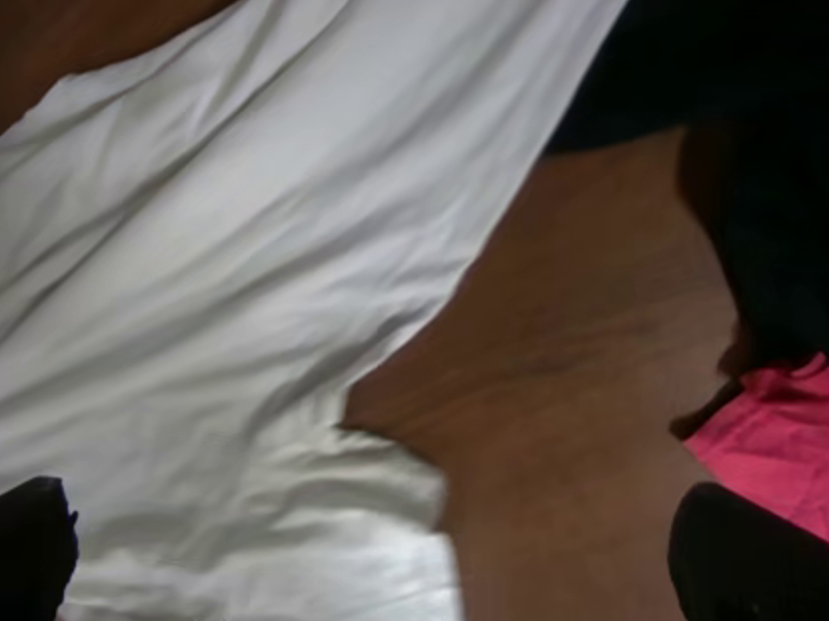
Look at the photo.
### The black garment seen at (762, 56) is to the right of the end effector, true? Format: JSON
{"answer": true}

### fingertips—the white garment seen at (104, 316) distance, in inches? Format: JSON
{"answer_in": 14.7}

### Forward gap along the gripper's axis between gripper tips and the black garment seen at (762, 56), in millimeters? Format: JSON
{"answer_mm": 245}

